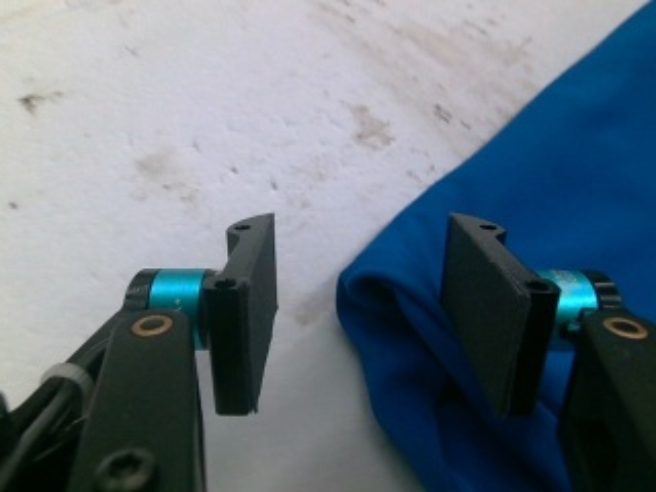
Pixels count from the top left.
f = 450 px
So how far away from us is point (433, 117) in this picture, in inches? 6.7 inches
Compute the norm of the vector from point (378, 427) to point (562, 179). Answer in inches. 4.3 inches
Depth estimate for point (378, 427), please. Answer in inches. 4.3 inches
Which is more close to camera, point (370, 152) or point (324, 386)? point (324, 386)
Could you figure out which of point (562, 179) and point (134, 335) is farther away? point (562, 179)
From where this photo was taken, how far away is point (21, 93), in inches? 5.9 inches
